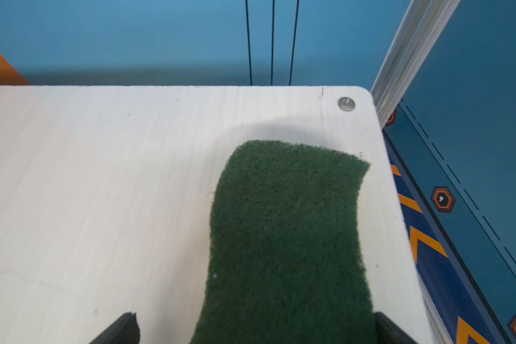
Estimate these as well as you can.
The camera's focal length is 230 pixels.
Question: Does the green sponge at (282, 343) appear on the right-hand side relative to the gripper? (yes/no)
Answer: Yes.

